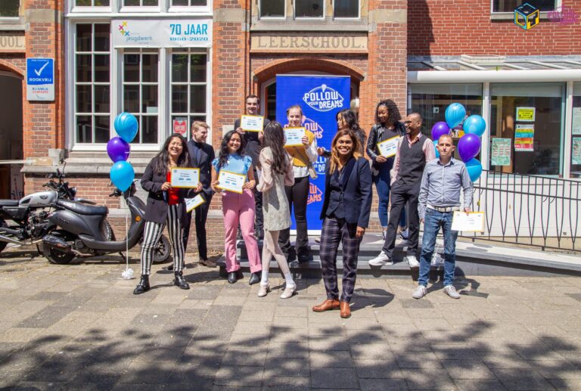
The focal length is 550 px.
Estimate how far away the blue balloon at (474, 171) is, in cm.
745.9
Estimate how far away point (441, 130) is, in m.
7.988
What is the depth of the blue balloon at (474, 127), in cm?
754.3
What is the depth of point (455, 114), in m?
7.711
